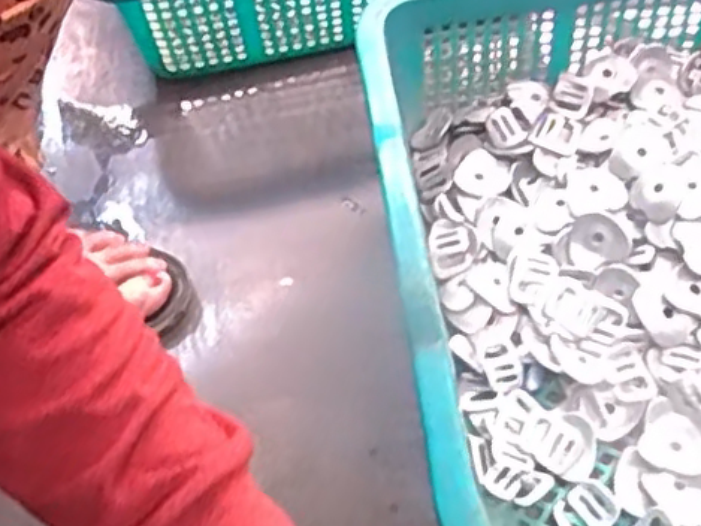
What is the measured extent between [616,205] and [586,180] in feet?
0.084

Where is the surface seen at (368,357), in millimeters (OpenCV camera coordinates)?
(11, 56, 522)

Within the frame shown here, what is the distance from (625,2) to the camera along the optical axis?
54.2 cm

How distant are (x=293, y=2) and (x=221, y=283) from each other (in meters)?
0.217

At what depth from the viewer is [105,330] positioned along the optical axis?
0.313m

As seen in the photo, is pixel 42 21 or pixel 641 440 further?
pixel 641 440

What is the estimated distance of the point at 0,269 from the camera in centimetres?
29.7

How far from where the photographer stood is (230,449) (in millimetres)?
317

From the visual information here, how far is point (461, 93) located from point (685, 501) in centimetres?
29.0

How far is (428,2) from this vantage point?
525 millimetres

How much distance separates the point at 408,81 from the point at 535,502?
27.8 cm

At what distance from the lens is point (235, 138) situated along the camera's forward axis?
654mm

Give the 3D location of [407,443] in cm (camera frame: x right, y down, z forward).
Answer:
(3.3, 10.0, 49.0)

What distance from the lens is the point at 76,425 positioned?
0.300 metres

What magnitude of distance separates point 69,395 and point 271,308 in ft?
0.847

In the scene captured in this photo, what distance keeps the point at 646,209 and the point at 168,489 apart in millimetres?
332

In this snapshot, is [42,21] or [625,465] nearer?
[42,21]

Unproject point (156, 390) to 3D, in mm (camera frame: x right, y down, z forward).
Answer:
(-69, 45, 310)

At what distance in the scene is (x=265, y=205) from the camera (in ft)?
2.009

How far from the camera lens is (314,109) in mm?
651

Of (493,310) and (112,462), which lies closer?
(112,462)

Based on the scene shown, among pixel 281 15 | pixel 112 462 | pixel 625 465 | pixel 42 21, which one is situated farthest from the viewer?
pixel 281 15

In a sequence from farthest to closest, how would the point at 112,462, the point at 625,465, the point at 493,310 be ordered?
the point at 493,310
the point at 625,465
the point at 112,462
